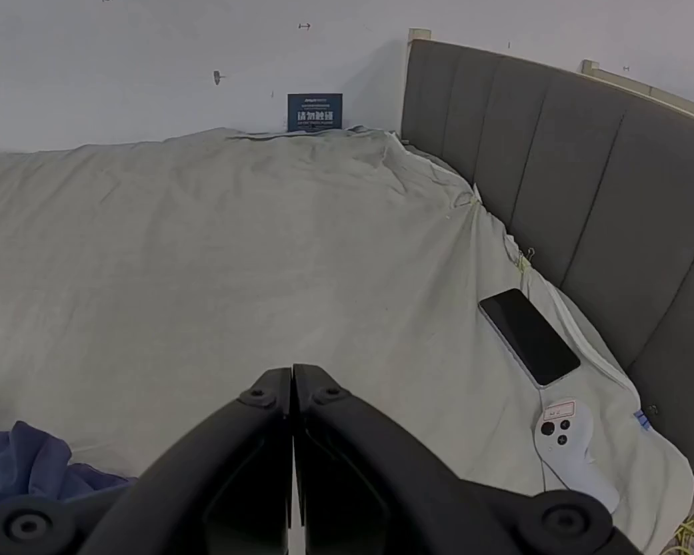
The distance from the camera to the point at <538, 148> is 52.2 centimetres.
The distance from the camera to the point at <605, 2> is 105.5 centimetres.
Given the point at <113, 290> and the point at <193, 51>, the farther one from the lens is the point at <193, 51>.
The point at <113, 55> lies at roughly 85.3 centimetres from the camera.
The depth of the point at <33, 262> is 47.9 centimetres.
The scene depth at the point at <217, 372> is 39.8 centimetres.
